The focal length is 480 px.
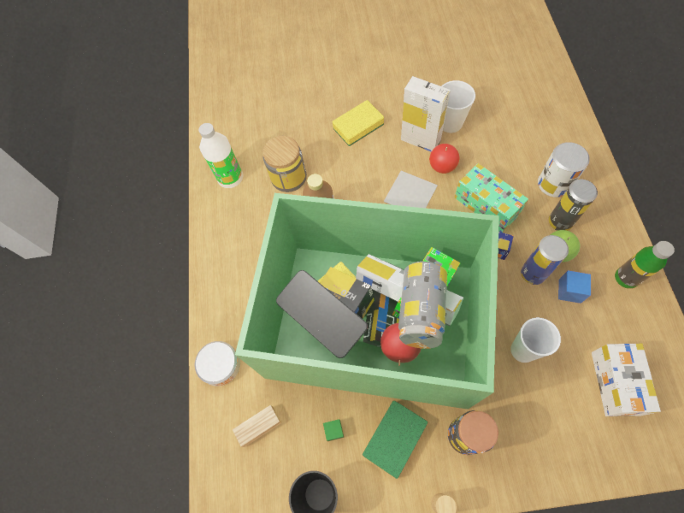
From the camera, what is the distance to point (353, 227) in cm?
93.6

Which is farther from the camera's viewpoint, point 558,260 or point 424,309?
point 558,260

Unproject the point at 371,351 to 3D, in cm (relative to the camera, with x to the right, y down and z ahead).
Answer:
(5.9, 19.2, 96.7)

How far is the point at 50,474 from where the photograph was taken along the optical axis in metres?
1.65

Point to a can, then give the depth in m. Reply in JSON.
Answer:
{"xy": [545, 259], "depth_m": 0.894}

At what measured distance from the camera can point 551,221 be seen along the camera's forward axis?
40.94 inches

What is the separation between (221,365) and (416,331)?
1.346ft

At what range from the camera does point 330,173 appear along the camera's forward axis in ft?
3.77

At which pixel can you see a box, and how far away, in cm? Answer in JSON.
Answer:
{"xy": [424, 113], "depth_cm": 104.9}

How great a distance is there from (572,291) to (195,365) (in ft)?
2.48

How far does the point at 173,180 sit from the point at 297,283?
1.48 m

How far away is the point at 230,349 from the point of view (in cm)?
95.5

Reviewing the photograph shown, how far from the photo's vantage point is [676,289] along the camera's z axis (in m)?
1.77

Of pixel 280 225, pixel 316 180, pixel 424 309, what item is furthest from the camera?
pixel 316 180

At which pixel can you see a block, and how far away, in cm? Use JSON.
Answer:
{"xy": [574, 286], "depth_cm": 94.4}

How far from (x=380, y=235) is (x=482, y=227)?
0.20 metres

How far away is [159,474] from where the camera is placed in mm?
1629

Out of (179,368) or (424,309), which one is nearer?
(424,309)

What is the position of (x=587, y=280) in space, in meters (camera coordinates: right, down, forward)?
(0.485, 0.046, 0.948)

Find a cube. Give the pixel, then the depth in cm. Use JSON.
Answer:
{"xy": [333, 430], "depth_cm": 88.4}

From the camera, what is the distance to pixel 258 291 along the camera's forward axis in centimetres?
81.5
